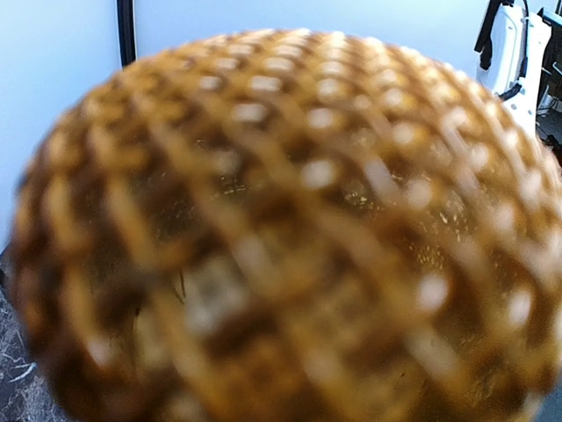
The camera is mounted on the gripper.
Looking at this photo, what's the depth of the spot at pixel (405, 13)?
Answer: 497mm.
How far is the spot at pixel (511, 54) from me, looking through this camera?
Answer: 201mm.
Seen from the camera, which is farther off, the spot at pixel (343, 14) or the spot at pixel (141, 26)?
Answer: The spot at pixel (141, 26).
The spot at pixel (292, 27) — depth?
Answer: 574mm.
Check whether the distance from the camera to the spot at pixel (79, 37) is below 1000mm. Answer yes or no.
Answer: Yes.
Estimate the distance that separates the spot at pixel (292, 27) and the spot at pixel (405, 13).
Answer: 248mm.
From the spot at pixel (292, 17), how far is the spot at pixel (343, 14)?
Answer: 110mm.
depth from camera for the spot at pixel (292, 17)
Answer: 557mm.
